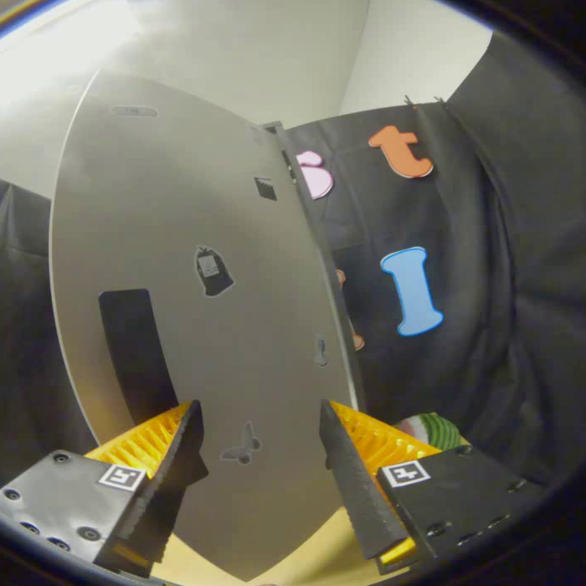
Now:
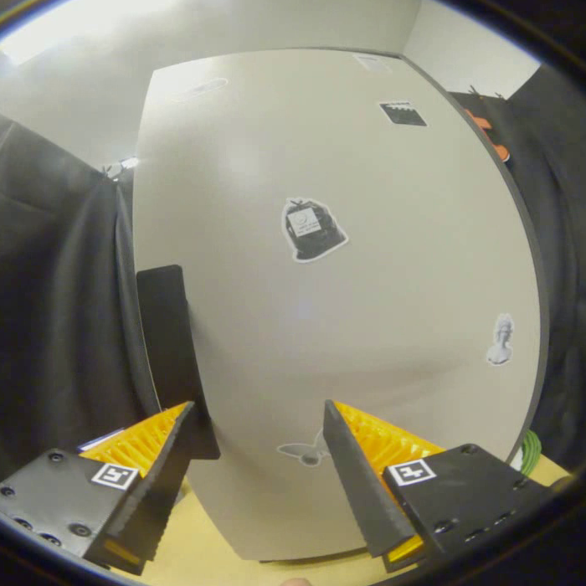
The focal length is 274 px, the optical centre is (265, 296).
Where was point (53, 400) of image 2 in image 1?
[74, 400]
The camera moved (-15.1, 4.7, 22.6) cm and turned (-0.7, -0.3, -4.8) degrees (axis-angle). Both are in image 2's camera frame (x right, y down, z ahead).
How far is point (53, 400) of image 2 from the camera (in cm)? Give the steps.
Same point in image 1: (74, 400)
Lens distortion: too large to triangulate
Depth by eye ≈ 47.9 cm
